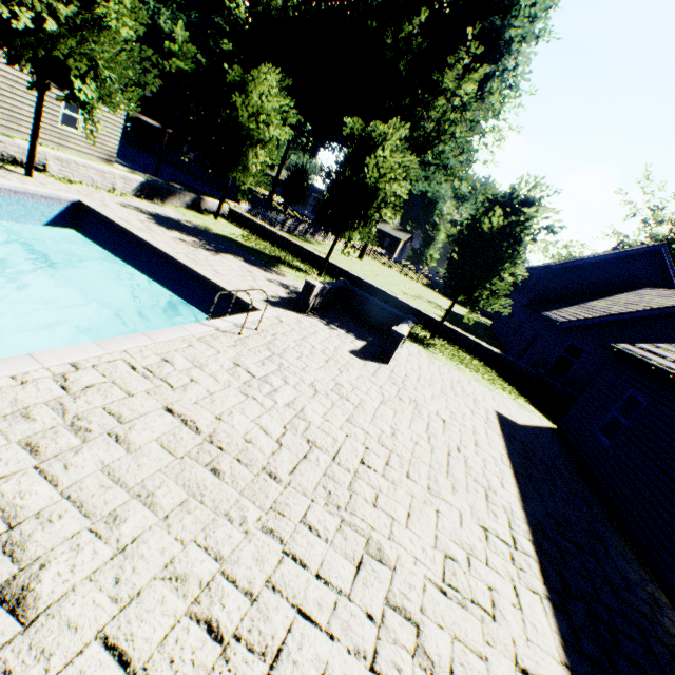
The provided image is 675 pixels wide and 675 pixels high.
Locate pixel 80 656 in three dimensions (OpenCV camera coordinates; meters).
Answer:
(-1.70, 2.11, 2.23)

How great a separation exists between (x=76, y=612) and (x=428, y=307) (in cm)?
2715

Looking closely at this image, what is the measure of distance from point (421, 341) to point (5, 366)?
1343 centimetres

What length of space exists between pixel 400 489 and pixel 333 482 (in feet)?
3.92

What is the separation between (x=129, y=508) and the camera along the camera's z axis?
3189 mm

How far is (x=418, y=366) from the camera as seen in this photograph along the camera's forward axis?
11.5 m

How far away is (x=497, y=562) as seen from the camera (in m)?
4.79

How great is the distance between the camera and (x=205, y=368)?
5777mm

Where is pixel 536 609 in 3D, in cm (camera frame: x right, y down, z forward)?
(257, 350, 436)

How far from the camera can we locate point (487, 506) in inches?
233

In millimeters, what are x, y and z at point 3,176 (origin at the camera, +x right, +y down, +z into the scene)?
(-9597, -4624, 9703)

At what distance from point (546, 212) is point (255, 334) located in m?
12.3

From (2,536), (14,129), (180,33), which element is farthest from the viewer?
(180,33)

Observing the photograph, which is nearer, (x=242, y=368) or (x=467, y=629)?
(x=467, y=629)

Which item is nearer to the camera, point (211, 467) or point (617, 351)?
point (211, 467)

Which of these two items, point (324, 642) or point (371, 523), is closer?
point (324, 642)

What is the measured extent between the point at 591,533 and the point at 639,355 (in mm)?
5961

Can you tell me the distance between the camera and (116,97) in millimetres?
10414

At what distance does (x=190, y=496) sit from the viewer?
11.7 feet

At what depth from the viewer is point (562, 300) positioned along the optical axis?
25.1 metres

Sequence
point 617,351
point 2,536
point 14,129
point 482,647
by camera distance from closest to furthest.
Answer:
point 2,536 < point 482,647 < point 617,351 < point 14,129

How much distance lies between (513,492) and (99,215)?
45.2 ft

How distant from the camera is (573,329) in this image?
17672 millimetres
